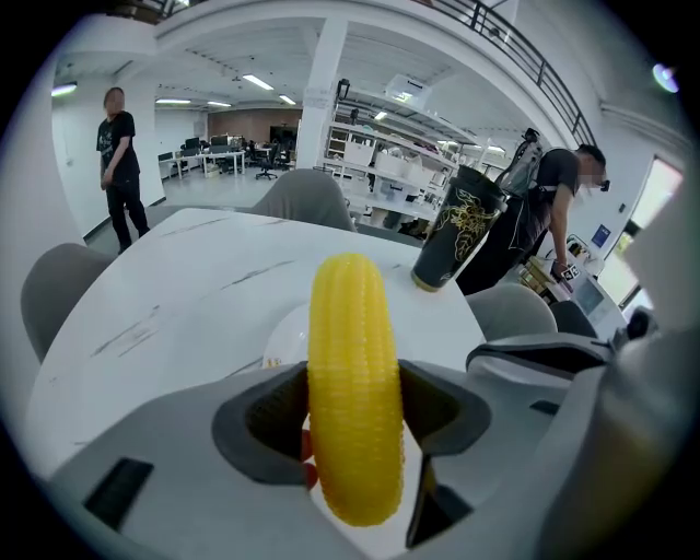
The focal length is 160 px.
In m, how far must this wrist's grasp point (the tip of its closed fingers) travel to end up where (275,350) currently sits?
0.09

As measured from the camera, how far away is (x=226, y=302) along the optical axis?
0.573 ft

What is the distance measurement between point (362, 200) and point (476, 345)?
2155 mm

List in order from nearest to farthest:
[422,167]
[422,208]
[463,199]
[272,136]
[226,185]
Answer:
[463,199], [422,167], [422,208], [226,185], [272,136]

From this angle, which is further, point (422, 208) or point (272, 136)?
point (272, 136)

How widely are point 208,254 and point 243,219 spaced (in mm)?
134

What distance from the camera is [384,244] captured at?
36.5 cm

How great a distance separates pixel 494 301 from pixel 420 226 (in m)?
2.21

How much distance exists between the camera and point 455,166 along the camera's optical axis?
160.6 centimetres

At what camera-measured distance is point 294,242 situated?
29.5 cm

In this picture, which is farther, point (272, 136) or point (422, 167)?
point (272, 136)

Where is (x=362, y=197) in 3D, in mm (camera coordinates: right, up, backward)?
(167, 1106, -2058)

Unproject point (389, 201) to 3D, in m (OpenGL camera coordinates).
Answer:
(0.559, 1.104, -2.153)

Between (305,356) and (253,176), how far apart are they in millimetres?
5841

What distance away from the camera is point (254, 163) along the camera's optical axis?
4.83 meters

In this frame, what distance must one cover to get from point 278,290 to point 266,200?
569 millimetres

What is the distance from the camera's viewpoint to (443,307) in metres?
0.26

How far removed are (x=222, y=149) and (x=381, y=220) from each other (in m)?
5.05

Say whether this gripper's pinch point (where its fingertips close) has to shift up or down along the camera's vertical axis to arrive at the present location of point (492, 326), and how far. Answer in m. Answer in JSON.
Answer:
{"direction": "down", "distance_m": 0.097}

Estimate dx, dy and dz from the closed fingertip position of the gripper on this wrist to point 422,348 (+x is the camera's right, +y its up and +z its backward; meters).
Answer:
(0.084, -0.033, -0.081)

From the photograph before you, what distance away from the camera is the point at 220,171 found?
4.11m

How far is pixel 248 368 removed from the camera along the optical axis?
131 millimetres

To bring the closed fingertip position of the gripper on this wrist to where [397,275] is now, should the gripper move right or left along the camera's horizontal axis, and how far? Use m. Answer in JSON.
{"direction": "right", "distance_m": 0.078}

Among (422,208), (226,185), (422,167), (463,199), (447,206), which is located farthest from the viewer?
(226,185)

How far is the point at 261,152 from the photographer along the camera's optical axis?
15.286 feet

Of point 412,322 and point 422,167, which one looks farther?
point 422,167

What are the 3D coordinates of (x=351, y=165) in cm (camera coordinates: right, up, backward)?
(1.9, 130.7, -165.8)
